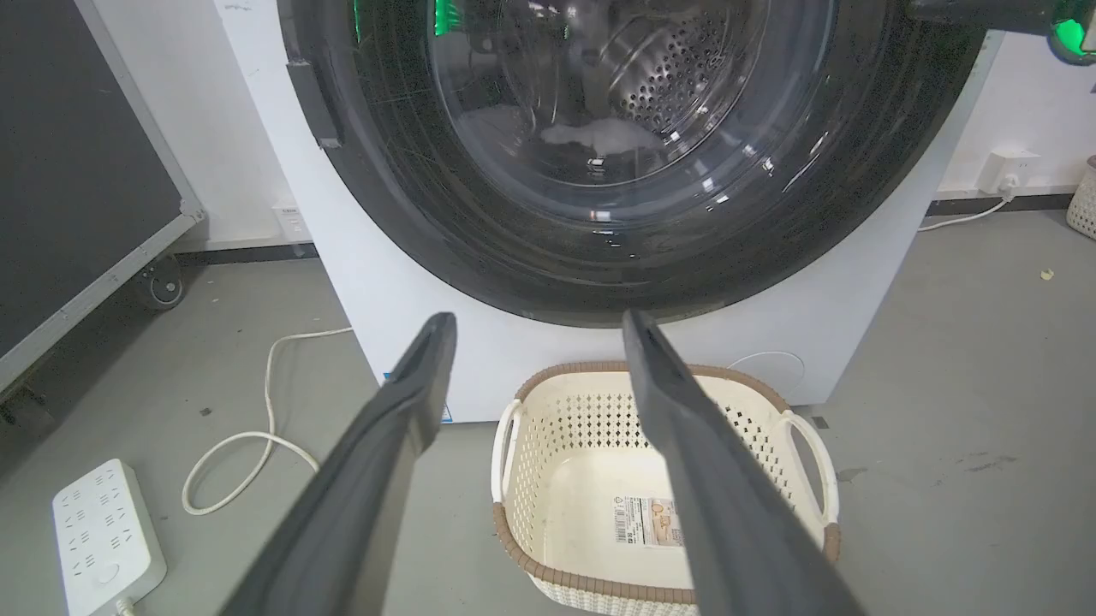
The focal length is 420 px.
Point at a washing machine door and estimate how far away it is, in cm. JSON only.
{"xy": [616, 256], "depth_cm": 39.7}
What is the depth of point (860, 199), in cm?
34.2
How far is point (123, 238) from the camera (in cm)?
80.6
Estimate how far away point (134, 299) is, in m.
0.944
